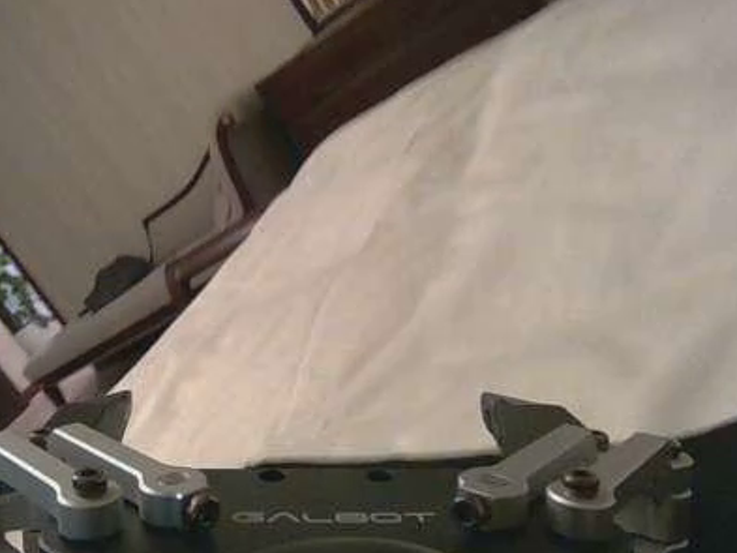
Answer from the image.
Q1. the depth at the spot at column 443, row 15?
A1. About 2.816 meters from the camera.

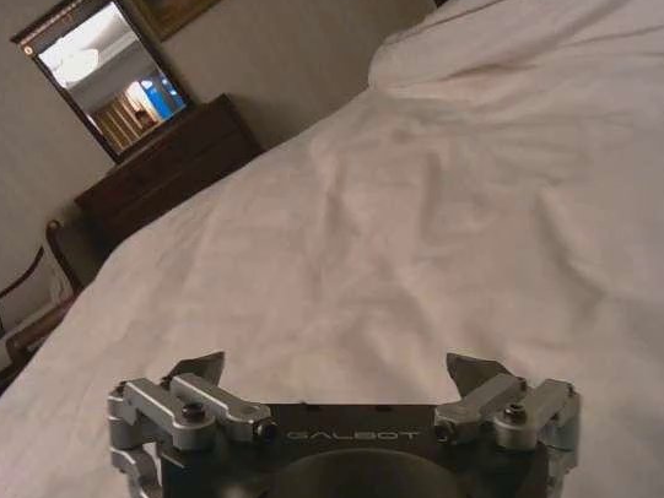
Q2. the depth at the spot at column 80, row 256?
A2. About 2.903 meters from the camera.

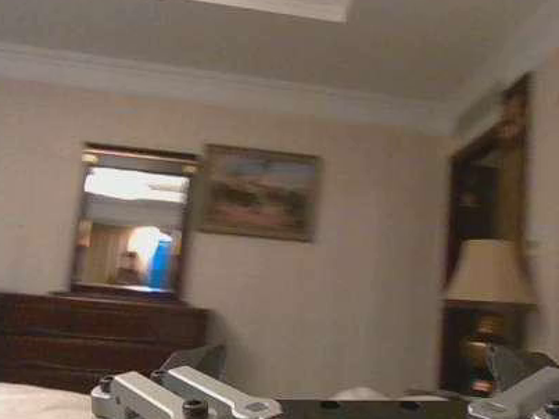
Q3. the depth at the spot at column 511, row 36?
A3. About 2.916 meters from the camera.

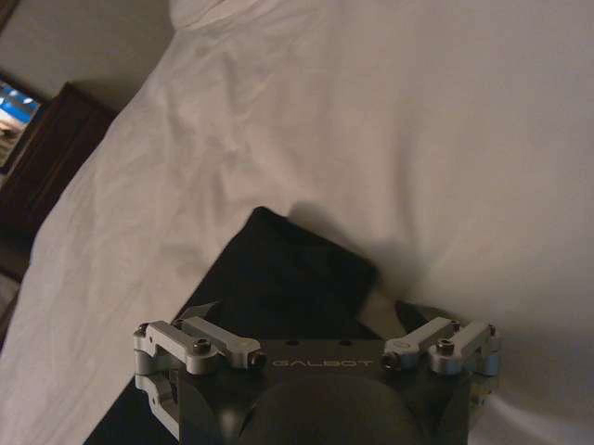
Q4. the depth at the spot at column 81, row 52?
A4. About 2.852 meters from the camera.

